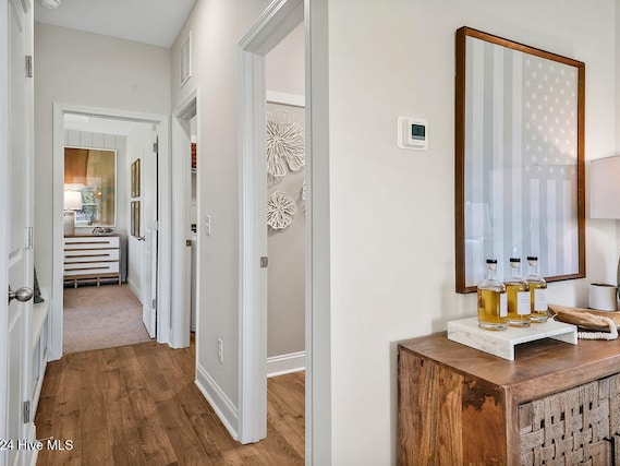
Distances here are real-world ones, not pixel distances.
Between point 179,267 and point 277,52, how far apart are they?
1911mm

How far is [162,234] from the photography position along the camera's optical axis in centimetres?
357

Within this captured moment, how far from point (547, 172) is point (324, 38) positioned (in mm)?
1117

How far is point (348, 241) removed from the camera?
1.24m

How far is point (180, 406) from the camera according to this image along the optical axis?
2434mm

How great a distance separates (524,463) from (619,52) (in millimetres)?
1972

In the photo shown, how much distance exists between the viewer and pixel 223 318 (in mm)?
2325

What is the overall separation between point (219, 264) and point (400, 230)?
4.52 feet

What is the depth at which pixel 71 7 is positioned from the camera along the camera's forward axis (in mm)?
2972

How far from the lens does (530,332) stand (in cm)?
123

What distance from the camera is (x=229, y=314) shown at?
2.24 m

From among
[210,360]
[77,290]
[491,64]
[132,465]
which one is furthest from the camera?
[77,290]

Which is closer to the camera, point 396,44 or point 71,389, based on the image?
point 396,44

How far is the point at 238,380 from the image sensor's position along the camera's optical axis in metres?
2.09

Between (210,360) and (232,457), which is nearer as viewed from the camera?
(232,457)

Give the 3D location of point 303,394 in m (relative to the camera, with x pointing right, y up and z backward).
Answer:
(-0.04, -1.05, -2.58)

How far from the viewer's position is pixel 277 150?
2833mm

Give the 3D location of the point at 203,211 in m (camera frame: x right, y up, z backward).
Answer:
(-0.73, 0.15, -2.72)

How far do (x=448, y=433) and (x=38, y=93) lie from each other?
3.69 meters

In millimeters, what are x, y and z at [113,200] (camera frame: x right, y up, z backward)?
(-3327, 555, -6829)

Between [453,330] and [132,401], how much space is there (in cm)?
211

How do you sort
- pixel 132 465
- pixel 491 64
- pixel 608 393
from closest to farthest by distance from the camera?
1. pixel 608 393
2. pixel 491 64
3. pixel 132 465

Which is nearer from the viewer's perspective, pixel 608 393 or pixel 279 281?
pixel 608 393
